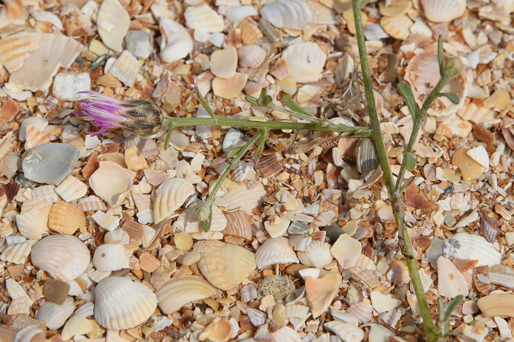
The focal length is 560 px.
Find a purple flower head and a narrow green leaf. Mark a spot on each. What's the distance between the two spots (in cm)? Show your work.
Purple flower head: at (120, 113), depth ≈ 16.0 cm
Narrow green leaf: at (408, 98), depth ≈ 16.1 cm
Gap in the image plane ≈ 8.3 cm
Depth gap = 16.1 − 16.0 = 0.1 cm
Distance = √(gap in the image plane² + depth gap²) = √(8.3² + 0.1²) = 8.3 cm
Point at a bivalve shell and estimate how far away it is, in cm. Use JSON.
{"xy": [123, 303], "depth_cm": 15.9}
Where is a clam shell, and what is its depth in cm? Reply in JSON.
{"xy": [224, 263], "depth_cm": 16.6}
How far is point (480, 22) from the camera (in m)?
0.221
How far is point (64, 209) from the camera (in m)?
0.173
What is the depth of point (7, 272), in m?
0.167
